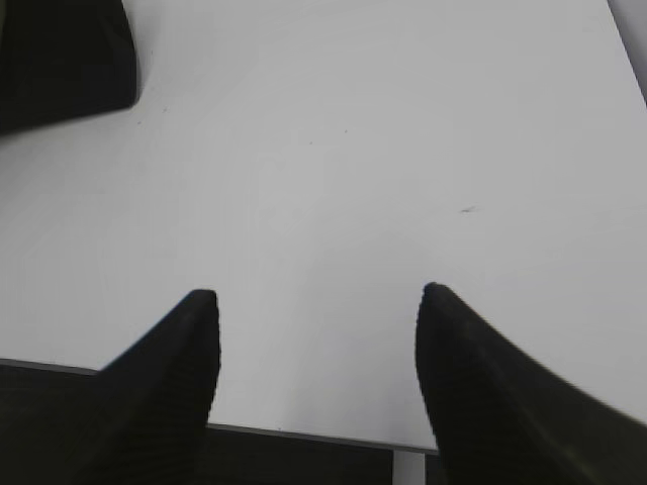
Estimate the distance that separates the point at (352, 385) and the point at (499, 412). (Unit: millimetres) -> My estimate is 263 mm.
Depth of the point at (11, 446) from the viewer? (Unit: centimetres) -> It's 6.1 cm away.
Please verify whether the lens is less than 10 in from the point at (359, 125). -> no
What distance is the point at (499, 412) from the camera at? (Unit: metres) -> I'd estimate 0.074 m.
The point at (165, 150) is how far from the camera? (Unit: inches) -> It's 17.1 in away.
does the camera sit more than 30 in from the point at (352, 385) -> no
